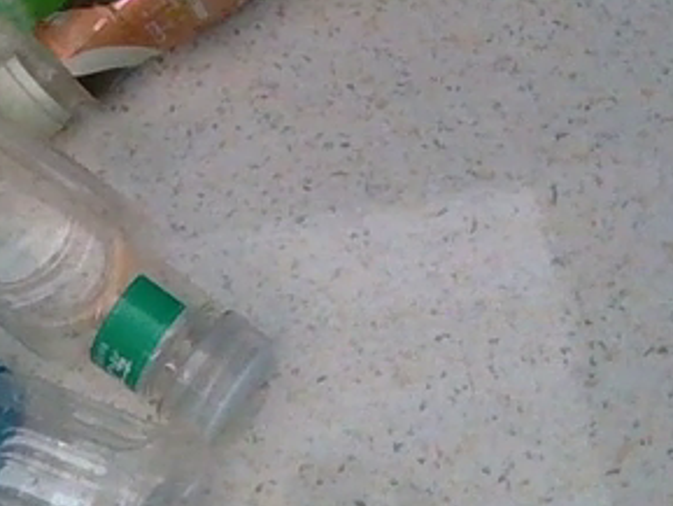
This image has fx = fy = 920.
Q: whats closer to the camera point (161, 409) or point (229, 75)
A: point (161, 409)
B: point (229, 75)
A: A
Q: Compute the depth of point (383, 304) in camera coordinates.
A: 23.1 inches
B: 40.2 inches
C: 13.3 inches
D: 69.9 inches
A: C
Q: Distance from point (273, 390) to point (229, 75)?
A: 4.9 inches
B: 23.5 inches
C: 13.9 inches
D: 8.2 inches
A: A
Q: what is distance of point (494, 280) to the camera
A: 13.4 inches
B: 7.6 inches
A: A
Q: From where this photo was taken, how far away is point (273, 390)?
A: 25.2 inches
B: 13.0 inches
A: B
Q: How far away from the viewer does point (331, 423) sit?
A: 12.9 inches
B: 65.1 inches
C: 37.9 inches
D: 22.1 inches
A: A
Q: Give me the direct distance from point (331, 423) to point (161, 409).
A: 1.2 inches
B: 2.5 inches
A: B
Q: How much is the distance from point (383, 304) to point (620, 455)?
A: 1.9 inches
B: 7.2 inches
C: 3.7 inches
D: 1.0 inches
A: C
